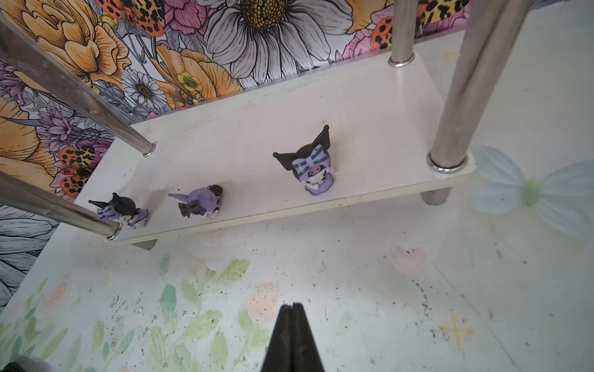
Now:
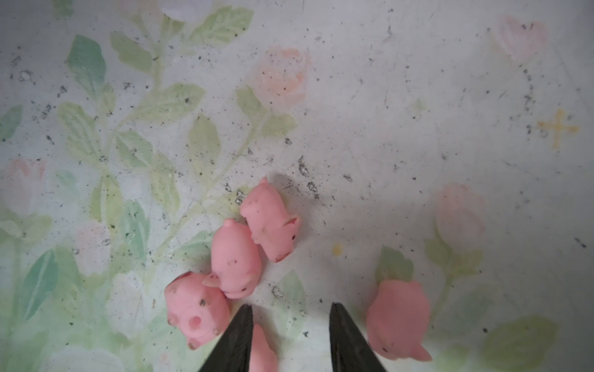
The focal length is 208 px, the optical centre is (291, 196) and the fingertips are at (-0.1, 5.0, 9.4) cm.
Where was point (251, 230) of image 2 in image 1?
out of view
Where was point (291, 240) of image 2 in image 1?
out of view
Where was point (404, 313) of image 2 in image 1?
out of view
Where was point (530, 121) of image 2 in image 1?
[432, 326]
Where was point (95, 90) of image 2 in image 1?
[169, 316]
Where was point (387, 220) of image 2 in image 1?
out of view
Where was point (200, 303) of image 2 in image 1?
out of view
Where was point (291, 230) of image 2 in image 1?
out of view
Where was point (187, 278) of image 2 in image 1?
out of view
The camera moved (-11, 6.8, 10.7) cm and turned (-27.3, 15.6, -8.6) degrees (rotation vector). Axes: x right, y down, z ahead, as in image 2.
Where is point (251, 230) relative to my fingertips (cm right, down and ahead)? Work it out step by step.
Same point in image 1: out of view, so can't triangulate
Depth ~ 13.8 cm
Right of the camera ~ -2.6 cm
Down from the camera ~ 2.1 cm
From the fingertips = (right, down, depth) - fingertips = (-2.6, 2.1, 13.8) - (-0.1, 5.0, 9.4) = (-2.5, -2.9, 4.4) cm
Between the fingers? no
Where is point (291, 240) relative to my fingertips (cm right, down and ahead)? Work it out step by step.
Same point in image 1: out of view, so can't triangulate
Depth ~ 13.0 cm
Right of the camera = (x - centre x) * depth / focal length = (291 - 291) * 13.0 / 208 = 0.0 cm
Down from the camera = (y - centre y) * depth / focal length = (240 - 196) * 13.0 / 208 = 2.8 cm
From the fingertips = (right, down, depth) - fingertips = (0.0, 2.8, 13.0) - (-0.1, 5.0, 9.4) = (0.1, -2.2, 3.6) cm
Between the fingers? no
